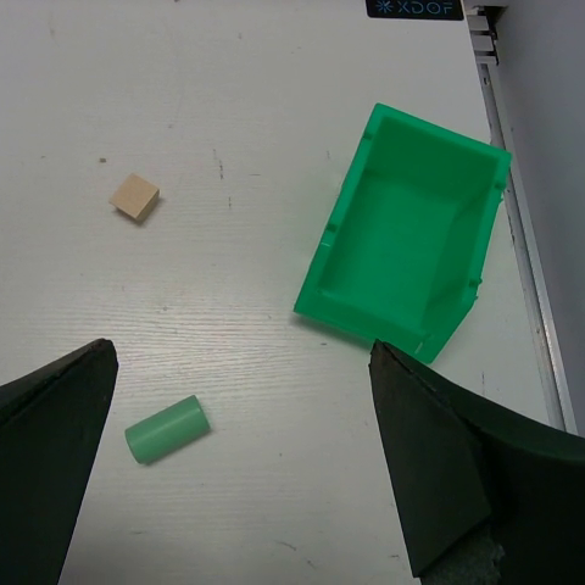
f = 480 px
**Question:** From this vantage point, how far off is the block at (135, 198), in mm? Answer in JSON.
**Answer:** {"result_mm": 421}

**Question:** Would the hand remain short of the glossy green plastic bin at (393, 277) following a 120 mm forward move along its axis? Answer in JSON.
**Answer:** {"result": true}

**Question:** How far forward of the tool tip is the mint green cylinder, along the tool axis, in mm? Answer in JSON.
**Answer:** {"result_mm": 72}

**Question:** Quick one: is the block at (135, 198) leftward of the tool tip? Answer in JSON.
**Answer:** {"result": true}

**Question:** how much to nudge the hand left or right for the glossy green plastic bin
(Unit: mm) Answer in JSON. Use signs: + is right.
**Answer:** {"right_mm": 123}

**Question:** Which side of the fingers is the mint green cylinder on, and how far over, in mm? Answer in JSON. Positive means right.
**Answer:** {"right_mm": -59}

